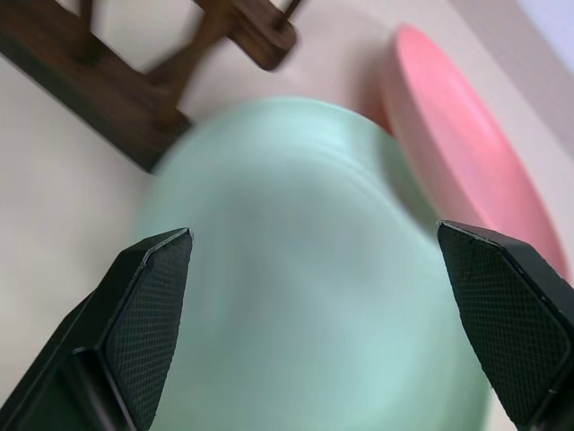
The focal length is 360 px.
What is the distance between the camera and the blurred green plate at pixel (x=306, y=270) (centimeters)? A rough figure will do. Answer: That's 19 centimeters.
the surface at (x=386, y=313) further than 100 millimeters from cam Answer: yes
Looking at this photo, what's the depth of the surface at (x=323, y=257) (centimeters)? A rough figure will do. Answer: The surface at (x=323, y=257) sits about 20 centimeters away.
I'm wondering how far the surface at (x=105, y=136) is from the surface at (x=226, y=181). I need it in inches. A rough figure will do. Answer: It comes to 2 inches.
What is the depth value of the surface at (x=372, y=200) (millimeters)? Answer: It's 226 millimeters away.
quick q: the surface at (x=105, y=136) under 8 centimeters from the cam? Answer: no
